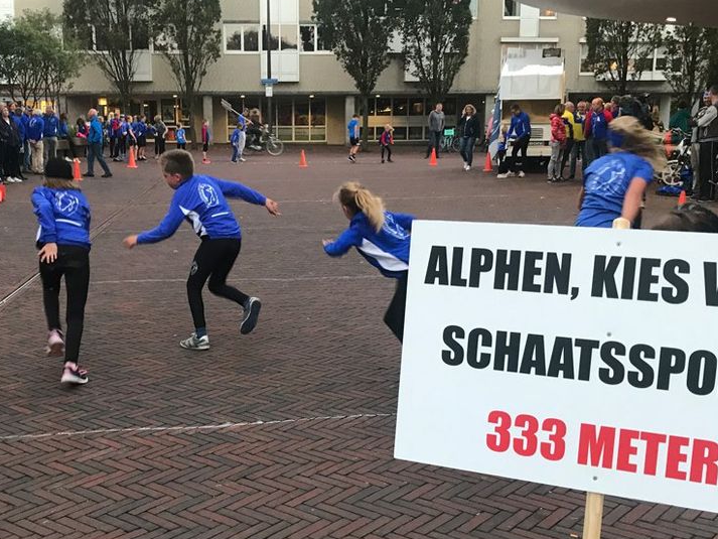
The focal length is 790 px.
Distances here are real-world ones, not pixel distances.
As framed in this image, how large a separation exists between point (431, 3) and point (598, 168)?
119ft

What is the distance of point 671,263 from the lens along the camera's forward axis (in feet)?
7.27

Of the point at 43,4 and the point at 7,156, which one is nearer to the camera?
the point at 7,156

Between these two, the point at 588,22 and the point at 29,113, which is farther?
the point at 588,22

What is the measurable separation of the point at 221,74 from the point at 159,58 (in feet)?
11.1

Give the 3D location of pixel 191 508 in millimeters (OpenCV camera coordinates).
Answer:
(-778, 1110, 3628)

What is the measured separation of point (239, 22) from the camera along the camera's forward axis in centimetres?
4281

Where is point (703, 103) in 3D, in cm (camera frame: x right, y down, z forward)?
(632, -306, 1494)

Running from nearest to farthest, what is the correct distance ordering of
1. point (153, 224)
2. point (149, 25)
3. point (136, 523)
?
1. point (136, 523)
2. point (153, 224)
3. point (149, 25)

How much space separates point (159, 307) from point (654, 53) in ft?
130

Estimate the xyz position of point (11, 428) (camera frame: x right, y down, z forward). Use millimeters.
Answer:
(-2021, 927, 4468)

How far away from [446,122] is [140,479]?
43187mm

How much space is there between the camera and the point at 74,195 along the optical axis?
17.3ft

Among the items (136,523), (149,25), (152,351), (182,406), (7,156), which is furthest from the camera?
(149,25)

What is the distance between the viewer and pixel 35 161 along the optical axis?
20743 mm

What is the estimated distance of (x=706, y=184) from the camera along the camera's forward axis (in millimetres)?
14550

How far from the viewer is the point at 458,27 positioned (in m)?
39.8

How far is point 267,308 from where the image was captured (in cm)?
734

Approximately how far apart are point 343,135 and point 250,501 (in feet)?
143

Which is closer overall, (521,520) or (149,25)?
(521,520)

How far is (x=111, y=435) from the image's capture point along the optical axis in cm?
440

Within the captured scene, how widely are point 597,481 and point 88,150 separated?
20750mm

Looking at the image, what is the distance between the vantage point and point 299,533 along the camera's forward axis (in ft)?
11.3
